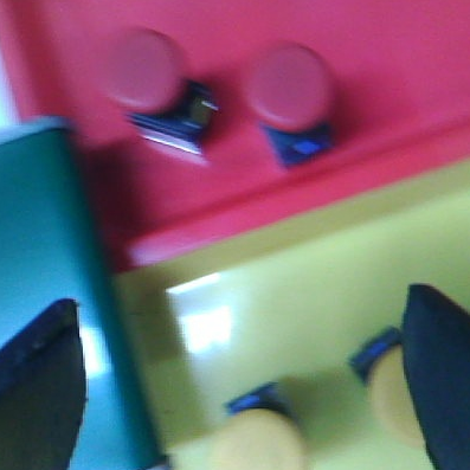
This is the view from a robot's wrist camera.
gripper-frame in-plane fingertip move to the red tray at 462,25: Right: 120 millimetres; up: 36 millimetres.
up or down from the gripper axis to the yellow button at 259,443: Down.
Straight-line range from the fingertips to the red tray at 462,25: 266 millimetres.
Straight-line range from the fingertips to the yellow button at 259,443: 130 millimetres.
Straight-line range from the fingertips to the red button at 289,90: 148 millimetres.
